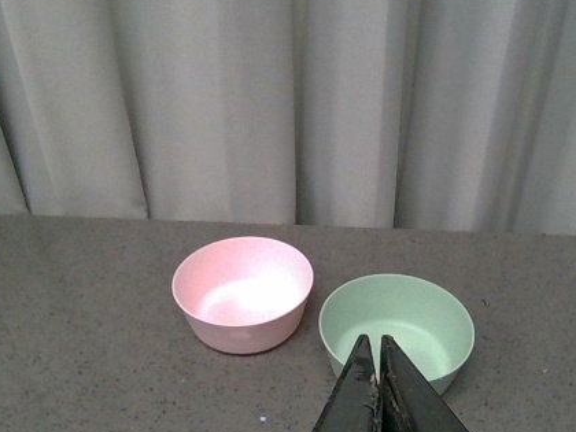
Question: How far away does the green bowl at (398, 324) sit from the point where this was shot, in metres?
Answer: 0.469

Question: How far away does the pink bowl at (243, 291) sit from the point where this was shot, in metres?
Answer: 0.523

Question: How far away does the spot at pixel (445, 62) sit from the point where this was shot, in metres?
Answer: 0.557

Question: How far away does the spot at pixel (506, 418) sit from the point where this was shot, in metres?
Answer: 0.393

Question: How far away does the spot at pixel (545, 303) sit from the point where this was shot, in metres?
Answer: 0.503

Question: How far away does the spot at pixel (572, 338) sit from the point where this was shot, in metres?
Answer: 0.462

